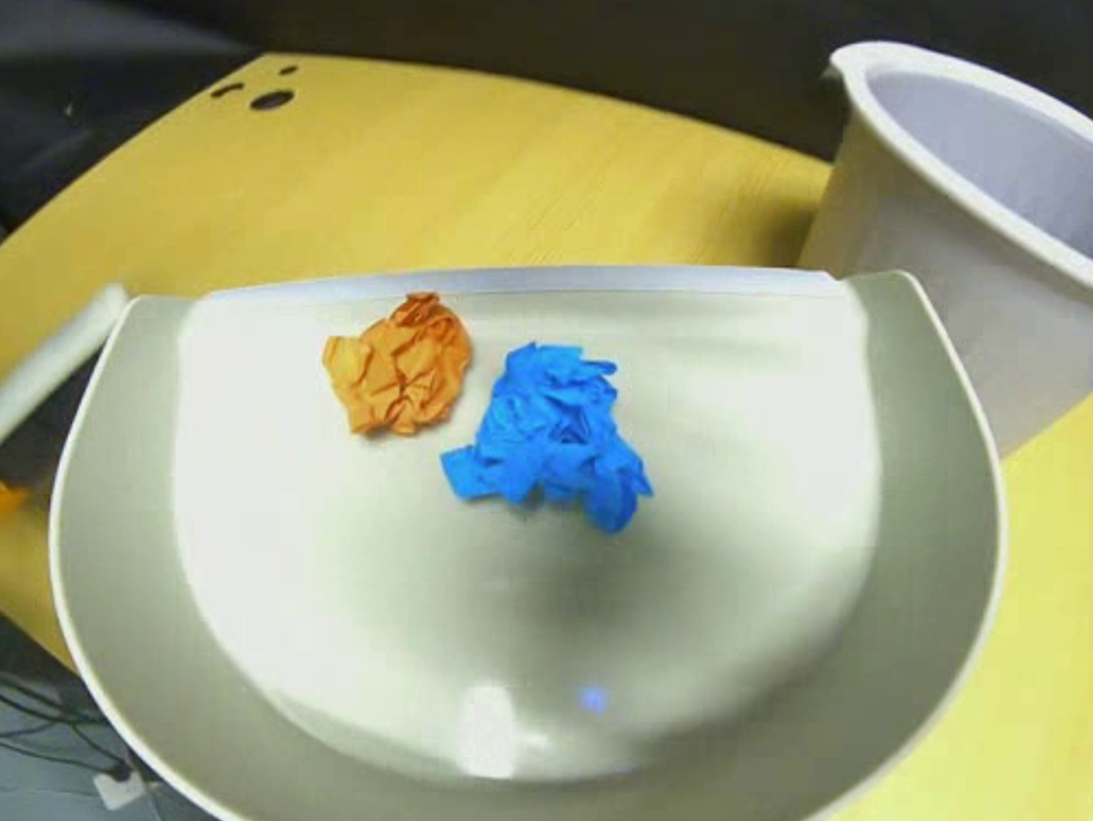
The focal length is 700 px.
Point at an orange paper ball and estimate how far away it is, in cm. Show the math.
Location: (400, 363)
Edge pixels: (339, 403), (471, 337)
Apparent size = √((471 - 339)² + (403 - 337)²) = 148 px
Physical size ≈ 3.6 cm
Distance from the camera = focal length × physical size / apparent size = 700 × 3.6 / 148 = 17.0 cm
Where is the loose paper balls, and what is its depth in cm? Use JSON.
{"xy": [549, 433], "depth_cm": 15.7}
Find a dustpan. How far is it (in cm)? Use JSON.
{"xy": [527, 582], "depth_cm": 15.3}
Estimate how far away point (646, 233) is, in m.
0.322
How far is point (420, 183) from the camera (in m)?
0.338
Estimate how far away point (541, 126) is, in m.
0.357
